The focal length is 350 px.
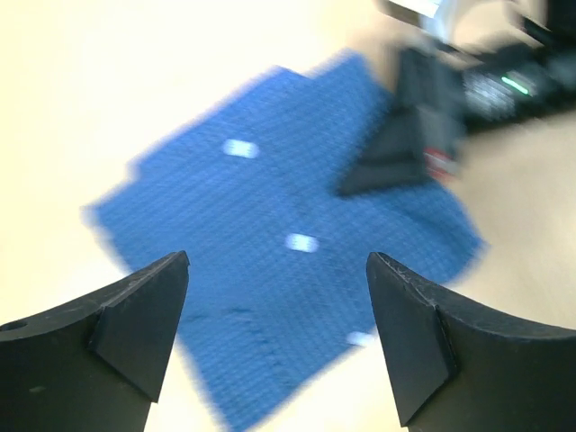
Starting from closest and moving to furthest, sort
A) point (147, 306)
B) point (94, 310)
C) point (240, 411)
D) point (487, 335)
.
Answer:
point (487, 335) < point (94, 310) < point (147, 306) < point (240, 411)

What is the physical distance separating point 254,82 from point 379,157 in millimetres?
137

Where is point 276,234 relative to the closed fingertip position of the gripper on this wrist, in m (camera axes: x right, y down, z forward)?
(-0.004, 0.002, 0.144)

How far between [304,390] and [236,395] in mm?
57

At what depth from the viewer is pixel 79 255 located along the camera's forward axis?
304mm

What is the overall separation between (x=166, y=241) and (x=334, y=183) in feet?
0.49

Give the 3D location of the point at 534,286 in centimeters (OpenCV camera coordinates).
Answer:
(22.1, 6.7, 31.2)

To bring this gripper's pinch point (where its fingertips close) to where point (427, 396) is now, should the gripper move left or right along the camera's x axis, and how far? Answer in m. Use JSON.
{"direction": "right", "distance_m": 0.041}

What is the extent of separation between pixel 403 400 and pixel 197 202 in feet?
0.75

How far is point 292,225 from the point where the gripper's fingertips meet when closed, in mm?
145

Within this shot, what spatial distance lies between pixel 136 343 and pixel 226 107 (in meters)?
0.25

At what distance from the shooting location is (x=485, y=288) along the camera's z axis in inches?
12.20

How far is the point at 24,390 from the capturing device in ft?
0.20

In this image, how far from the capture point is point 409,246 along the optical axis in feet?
0.93

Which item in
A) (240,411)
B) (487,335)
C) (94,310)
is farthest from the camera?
(240,411)

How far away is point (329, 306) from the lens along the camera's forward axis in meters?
0.28

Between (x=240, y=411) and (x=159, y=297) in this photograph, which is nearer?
(x=159, y=297)

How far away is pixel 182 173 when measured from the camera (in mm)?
301

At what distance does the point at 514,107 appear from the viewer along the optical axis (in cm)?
22.6

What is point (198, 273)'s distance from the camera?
28.9cm

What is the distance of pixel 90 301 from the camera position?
0.302 feet

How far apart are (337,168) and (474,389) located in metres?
0.24

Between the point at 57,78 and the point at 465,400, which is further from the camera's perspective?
the point at 57,78

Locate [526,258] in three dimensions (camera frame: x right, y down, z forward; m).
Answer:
(0.216, 0.043, 0.315)

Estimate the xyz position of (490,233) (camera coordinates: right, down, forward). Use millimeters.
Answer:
(183, 19, 317)

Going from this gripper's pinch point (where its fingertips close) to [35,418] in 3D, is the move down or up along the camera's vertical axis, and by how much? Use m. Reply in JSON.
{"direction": "down", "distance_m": 0.024}
